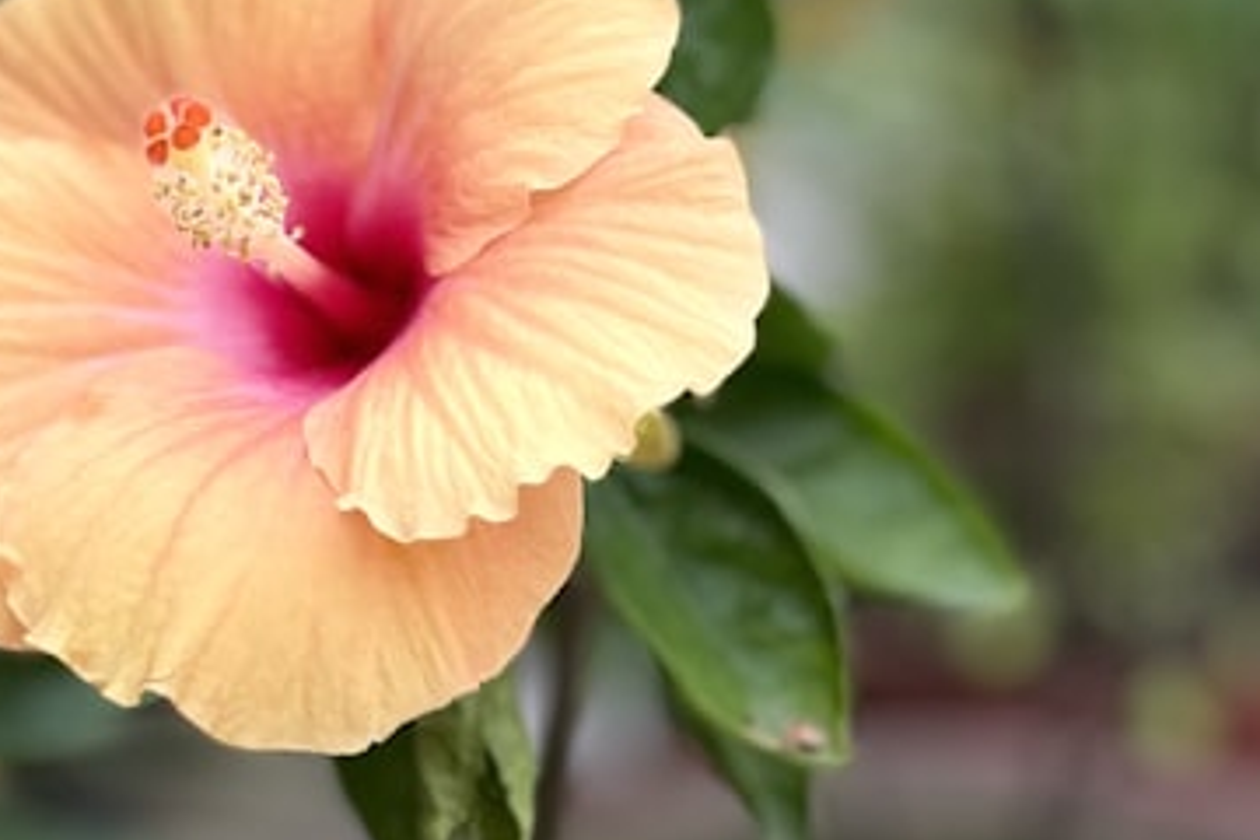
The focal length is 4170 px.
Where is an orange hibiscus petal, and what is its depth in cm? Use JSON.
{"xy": [257, 568], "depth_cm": 50.8}
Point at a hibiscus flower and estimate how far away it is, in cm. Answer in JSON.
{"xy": [281, 292], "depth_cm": 57.0}
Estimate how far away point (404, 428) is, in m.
0.508
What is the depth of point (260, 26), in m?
0.574
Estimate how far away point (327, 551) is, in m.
0.508
